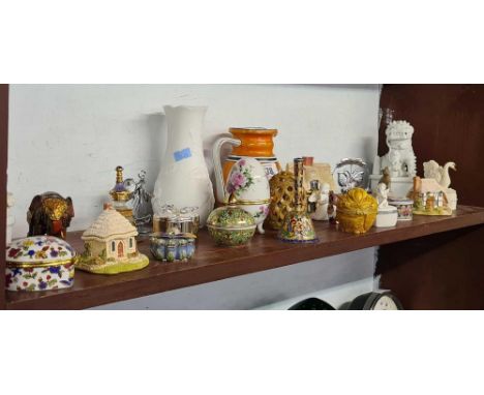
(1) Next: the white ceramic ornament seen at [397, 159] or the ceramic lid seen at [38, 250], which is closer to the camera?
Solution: ceramic lid
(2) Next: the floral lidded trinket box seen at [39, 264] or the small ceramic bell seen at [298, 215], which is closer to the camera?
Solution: floral lidded trinket box
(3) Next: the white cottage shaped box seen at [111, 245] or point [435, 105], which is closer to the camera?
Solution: white cottage shaped box seen at [111, 245]
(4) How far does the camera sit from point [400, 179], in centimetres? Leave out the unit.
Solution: 198.2
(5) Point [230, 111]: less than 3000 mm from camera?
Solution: yes
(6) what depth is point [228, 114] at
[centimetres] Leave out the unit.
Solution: 184.2
